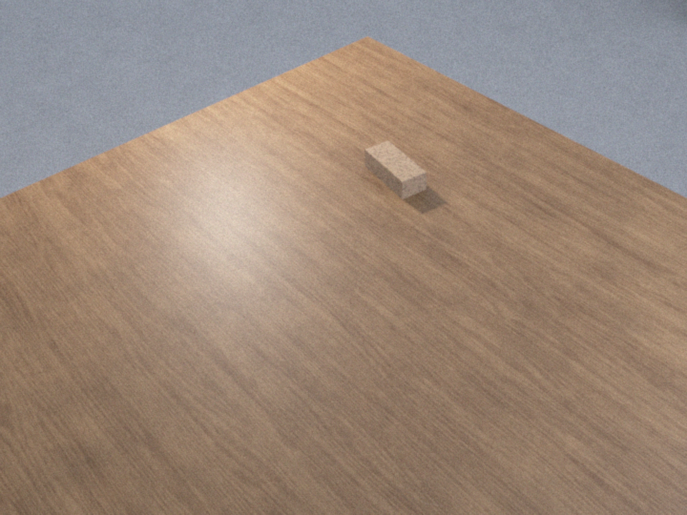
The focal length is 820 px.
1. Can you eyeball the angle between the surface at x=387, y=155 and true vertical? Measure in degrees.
90°
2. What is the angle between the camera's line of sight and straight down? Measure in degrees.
48°
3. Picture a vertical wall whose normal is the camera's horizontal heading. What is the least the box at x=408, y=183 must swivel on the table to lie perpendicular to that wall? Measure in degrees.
29°
